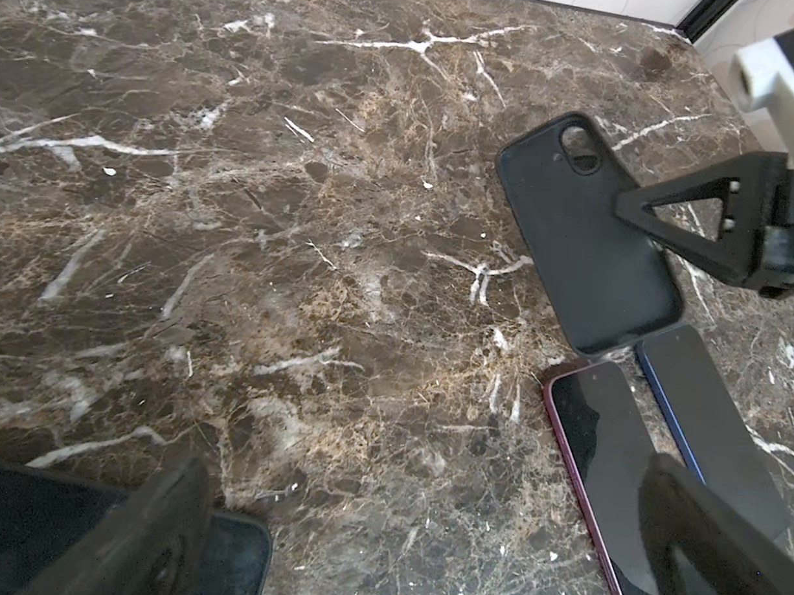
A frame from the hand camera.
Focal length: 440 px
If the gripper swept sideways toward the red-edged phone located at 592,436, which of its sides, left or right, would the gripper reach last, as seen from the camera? right
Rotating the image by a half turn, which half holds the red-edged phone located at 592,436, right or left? left
